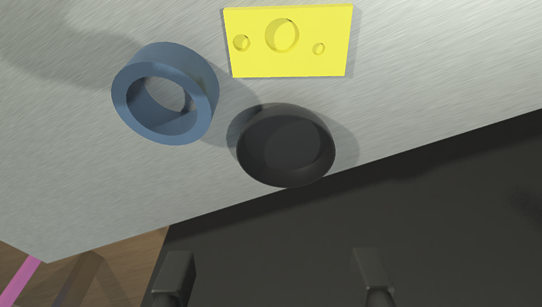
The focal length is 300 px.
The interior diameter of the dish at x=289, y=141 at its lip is 12.2 cm.
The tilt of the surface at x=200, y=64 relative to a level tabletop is 90°.
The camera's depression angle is 47°.
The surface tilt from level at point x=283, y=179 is 79°.
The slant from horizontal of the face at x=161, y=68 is 0°.
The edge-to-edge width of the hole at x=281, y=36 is 3.5 cm.
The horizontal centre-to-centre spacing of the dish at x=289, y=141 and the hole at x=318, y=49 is 13.3 cm.
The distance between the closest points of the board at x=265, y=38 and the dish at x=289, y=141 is 3.7 cm.
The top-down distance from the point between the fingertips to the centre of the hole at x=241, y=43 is 4.7 cm.
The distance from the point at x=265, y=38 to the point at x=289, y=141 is 14.1 cm.
